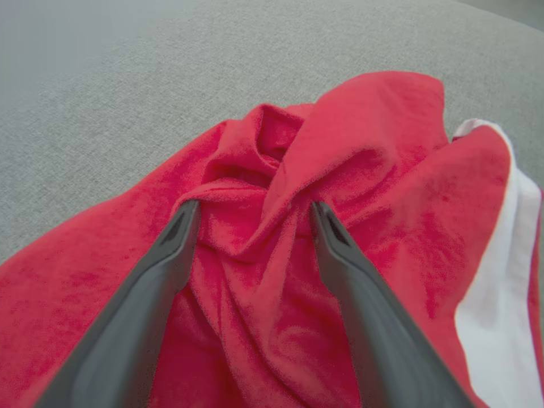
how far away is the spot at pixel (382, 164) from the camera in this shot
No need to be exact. 11 centimeters
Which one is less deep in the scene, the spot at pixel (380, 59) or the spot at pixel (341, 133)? the spot at pixel (341, 133)
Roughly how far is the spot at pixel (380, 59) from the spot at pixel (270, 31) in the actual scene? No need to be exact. 10 centimeters
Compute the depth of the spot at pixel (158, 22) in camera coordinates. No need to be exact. 27 centimeters
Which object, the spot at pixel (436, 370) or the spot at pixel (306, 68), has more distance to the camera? the spot at pixel (306, 68)
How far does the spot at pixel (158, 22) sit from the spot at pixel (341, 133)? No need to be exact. 27 centimeters
